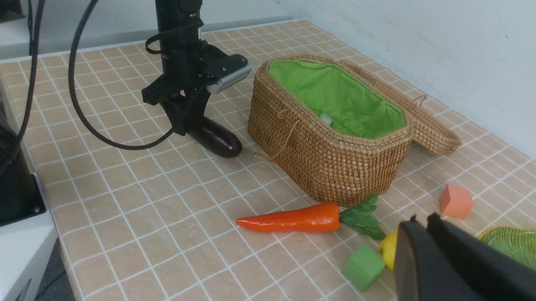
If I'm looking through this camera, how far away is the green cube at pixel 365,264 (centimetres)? About 47 centimetres from the camera.
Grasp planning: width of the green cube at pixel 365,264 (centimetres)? Around 4 centimetres across.
